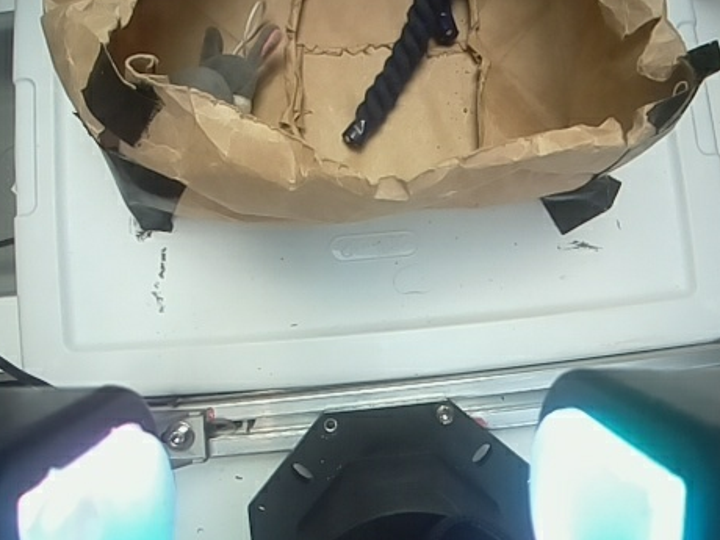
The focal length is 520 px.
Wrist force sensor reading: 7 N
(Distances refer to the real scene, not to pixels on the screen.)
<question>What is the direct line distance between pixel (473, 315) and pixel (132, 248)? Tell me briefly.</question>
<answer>The distance of pixel (473, 315) from pixel (132, 248) is about 19.9 centimeters.</answer>
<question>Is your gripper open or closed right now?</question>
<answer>Your gripper is open.</answer>
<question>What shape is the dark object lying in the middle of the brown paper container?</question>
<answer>Long and twisted, like a spiral rod</answer>
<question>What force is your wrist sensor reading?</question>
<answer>The wrist sensor is reading 7 N.</answer>
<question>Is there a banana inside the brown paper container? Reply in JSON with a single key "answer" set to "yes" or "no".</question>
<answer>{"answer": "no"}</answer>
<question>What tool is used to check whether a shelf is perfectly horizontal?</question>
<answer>A spirit level</answer>
